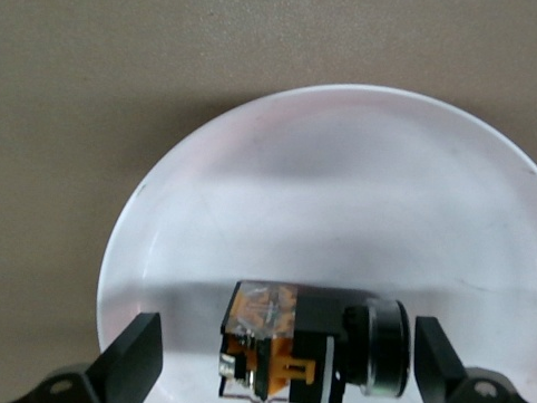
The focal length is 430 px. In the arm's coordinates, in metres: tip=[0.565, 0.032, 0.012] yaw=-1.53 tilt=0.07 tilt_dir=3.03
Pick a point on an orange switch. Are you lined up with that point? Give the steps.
Orange switch: pixel (312, 351)
Going straight down, the gripper lands at: (291, 326)
Offset right in the image: about 0.008 m
Offset up in the image: about 0.003 m
Image right, in the arm's axes = (cos(yaw), sin(yaw)) = (cos(-1.53), sin(-1.53)) = (0.041, -0.999)
Image up, in the arm's axes = (-sin(yaw), cos(yaw)) = (0.999, 0.041)
Move = offset right * image right + offset up * image up = 0.008 * (0.041, -0.999) + 0.003 * (0.999, 0.041) = (0.003, -0.008) m
New position = tip + move = (0.565, 0.032) + (0.003, -0.008) = (0.568, 0.024) m
Length of the move = sqrt(0.003^2 + (-0.008)^2) = 0.009 m
Lined up (within 0.02 m)? 0.009 < 0.02, so yes
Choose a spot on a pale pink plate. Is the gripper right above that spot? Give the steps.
Pale pink plate: pixel (352, 189)
Going straight down, the gripper lands at: (291, 326)
Offset right in the image: about 0.023 m
Offset up in the image: about 0.050 m
Image right, in the arm's axes = (cos(yaw), sin(yaw)) = (cos(-1.53), sin(-1.53)) = (0.041, -0.999)
Image up, in the arm's axes = (-sin(yaw), cos(yaw)) = (0.999, 0.041)
Move = offset right * image right + offset up * image up = 0.023 * (0.041, -0.999) + 0.050 * (0.999, 0.041) = (0.051, -0.021) m
New position = tip + move = (0.565, 0.032) + (0.051, -0.021) = (0.616, 0.011) m
Length of the move = sqrt(0.051^2 + (-0.021)^2) = 0.055 m
Lined up (within 0.02 m)? 0.055 >= 0.02, so no
